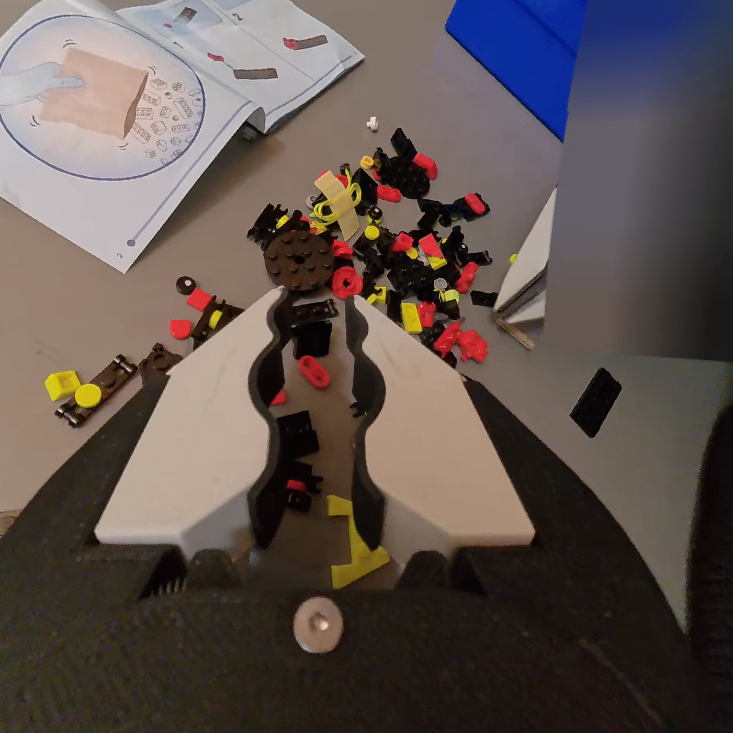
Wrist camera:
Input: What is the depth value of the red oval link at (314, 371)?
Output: Approx. 0.180 m.
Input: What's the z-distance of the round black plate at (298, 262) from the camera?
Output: Approx. 0.193 m.
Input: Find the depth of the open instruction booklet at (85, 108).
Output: Approx. 0.162 m.
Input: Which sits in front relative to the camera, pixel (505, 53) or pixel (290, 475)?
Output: Pixel (290, 475).
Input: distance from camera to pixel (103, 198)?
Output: Approx. 0.161 m.
